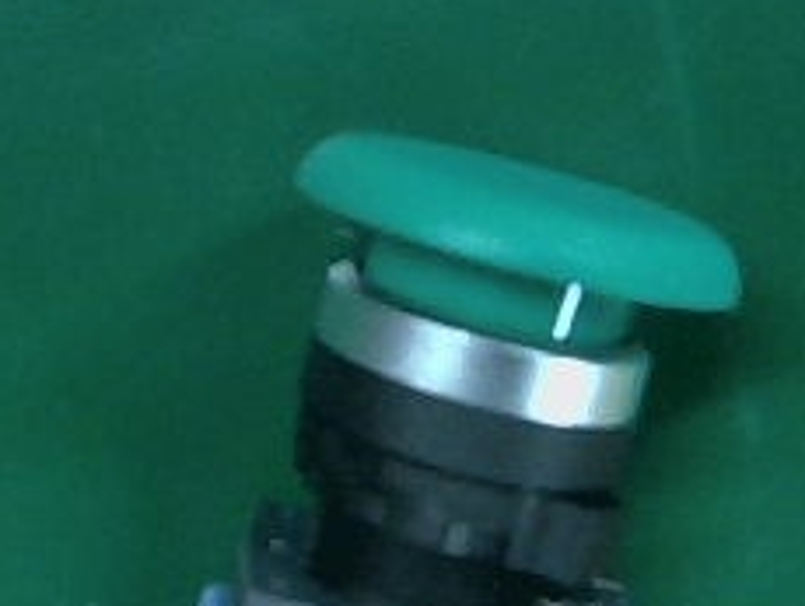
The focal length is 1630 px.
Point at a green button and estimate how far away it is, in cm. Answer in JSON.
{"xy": [512, 250], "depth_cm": 12.7}
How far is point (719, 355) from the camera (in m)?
0.16
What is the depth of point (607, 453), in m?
0.14
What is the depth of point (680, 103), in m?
0.15
